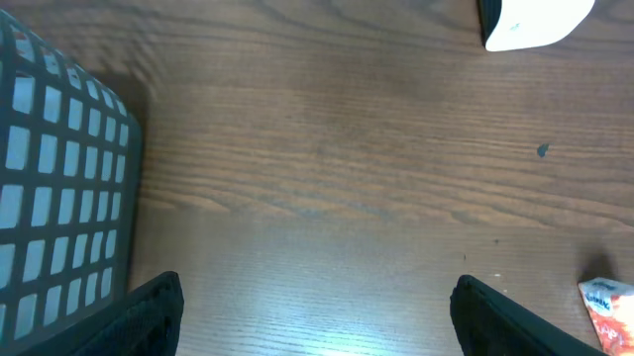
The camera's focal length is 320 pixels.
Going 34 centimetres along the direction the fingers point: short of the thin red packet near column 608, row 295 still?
No
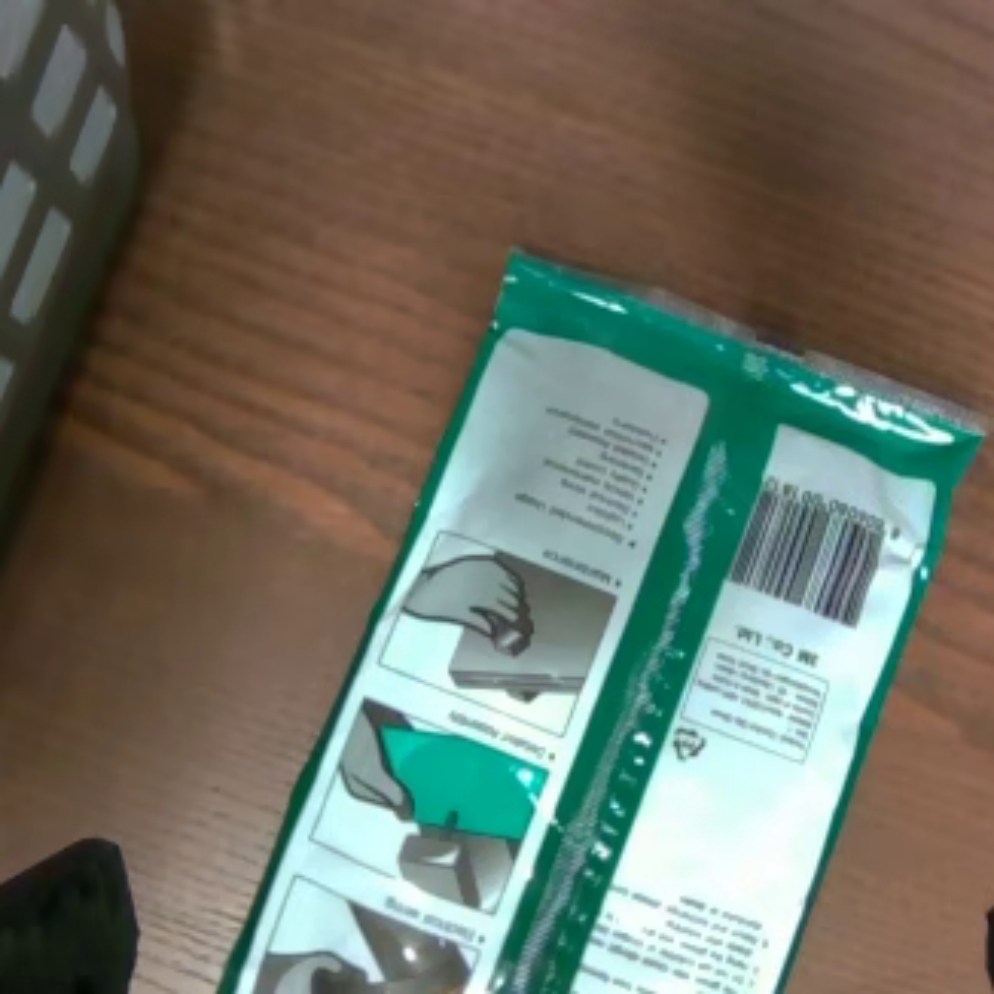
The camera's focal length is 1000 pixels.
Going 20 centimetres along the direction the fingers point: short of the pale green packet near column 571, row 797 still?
No
